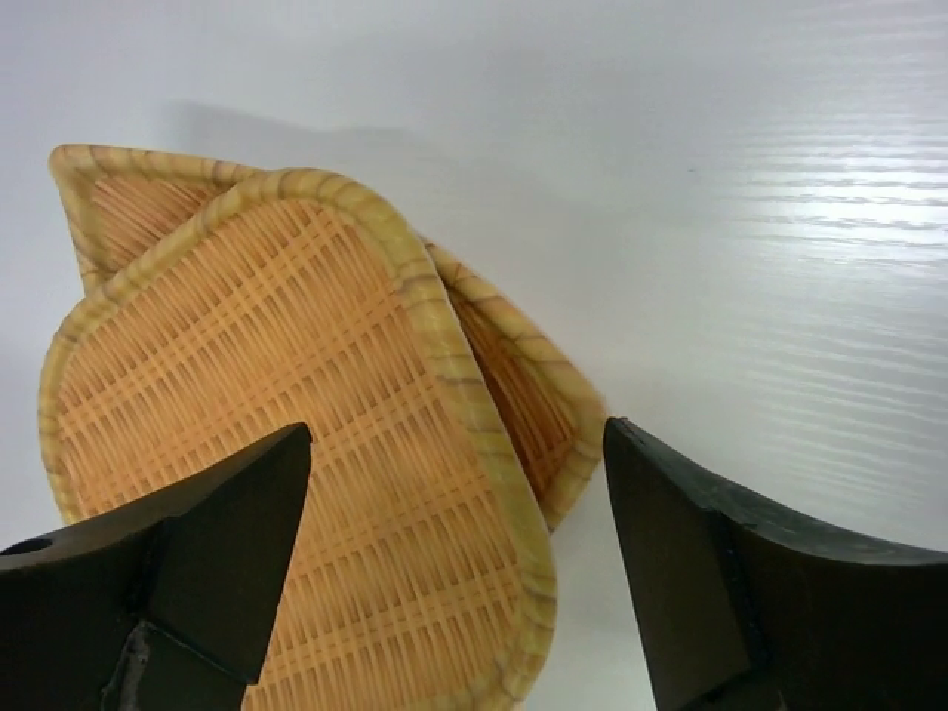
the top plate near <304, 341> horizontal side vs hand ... Left
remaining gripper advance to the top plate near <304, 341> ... 51 millimeters
